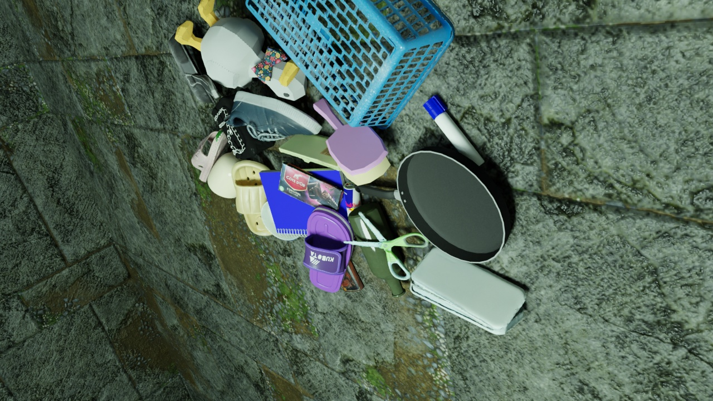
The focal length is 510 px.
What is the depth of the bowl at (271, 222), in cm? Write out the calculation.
Edge pixels: (262, 205), (296, 239)
True size ≈ 11.9 cm
Size in pixels = √((296 - 262)² + (239 - 205)²) = 48 px
Distance from the camera = focal length × true size / size in pixels = 510 × 11.9 / 48 = 126.4 cm
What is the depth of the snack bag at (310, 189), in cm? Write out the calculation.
Edge pixels: (279, 175), (339, 204)
True size ≈ 14.6 cm
Size in pixels = √((339 - 279)² + (204 - 175)²) = 67 px
Distance from the camera = focal length × true size / size in pixels = 510 × 14.6 / 67 = 111.1 cm
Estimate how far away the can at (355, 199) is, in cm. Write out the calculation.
Edge pixels: (344, 179), (349, 215)
True size ≈ 7.8 cm
Size in pixels = √((349 - 344)² + (215 - 179)²) = 36 px
Distance from the camera = focal length × true size / size in pixels = 510 × 7.8 / 36 = 110.5 cm
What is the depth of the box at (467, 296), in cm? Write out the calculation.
Edge pixels: (417, 265), (522, 317)
True size ≈ 21.6 cm
Size in pixels = √((522 - 417)² + (317 - 265)²) = 117 px
Distance from the camera = focal length × true size / size in pixels = 510 × 21.6 / 117 = 94.2 cm
